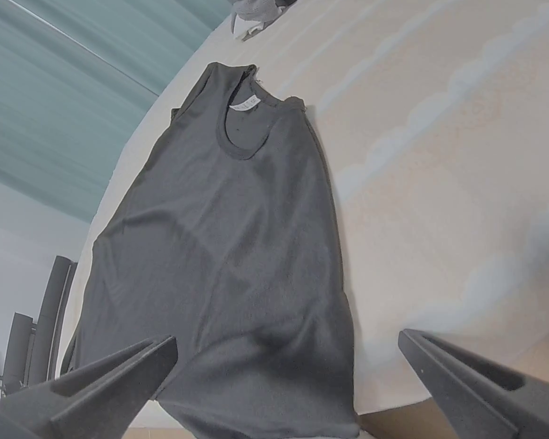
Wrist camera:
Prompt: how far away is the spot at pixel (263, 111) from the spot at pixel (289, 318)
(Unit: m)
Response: approximately 0.183 meters

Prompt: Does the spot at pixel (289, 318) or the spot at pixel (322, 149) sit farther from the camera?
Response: the spot at pixel (322, 149)

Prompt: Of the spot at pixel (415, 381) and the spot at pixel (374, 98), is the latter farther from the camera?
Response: yes

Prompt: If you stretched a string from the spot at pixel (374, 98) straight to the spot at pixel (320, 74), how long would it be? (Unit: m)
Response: approximately 0.076 meters

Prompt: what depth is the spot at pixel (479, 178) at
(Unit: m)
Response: approximately 0.078 meters

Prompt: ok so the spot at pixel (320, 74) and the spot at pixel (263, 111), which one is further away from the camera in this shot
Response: the spot at pixel (263, 111)

